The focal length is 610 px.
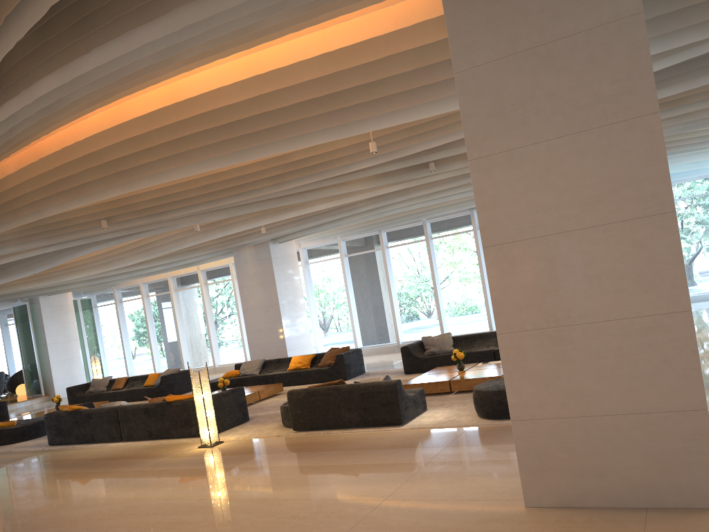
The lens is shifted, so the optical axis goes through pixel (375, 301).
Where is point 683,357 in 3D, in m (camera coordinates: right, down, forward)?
(1.93, 0.35, 3.86)

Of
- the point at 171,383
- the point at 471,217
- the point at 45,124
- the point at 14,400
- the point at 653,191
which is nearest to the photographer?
the point at 653,191

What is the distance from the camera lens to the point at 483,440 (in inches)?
252

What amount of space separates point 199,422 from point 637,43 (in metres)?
6.96

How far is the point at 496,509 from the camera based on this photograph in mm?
4426

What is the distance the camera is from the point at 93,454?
367 inches

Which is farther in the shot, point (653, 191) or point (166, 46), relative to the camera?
point (166, 46)

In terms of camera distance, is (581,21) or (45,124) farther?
(45,124)

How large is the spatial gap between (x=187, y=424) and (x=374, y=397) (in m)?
3.23

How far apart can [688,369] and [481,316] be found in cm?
1286

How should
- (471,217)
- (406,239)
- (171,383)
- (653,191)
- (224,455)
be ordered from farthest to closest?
1. (406,239)
2. (471,217)
3. (171,383)
4. (224,455)
5. (653,191)

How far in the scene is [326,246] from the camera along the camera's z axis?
61.1 feet

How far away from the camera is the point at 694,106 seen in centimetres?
854

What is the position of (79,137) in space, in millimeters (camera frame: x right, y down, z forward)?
(-3305, -1831, 6860)

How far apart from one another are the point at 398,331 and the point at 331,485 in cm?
1196

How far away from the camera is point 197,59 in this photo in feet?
16.8

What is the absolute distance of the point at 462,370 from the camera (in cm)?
1009

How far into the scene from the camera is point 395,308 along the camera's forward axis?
17.6 meters

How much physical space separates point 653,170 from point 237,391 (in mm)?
7387

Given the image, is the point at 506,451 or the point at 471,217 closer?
the point at 506,451

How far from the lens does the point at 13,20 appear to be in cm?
365

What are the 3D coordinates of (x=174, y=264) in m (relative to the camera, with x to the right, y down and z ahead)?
(-5.89, -1.09, 18.01)

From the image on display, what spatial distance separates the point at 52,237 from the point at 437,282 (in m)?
9.77
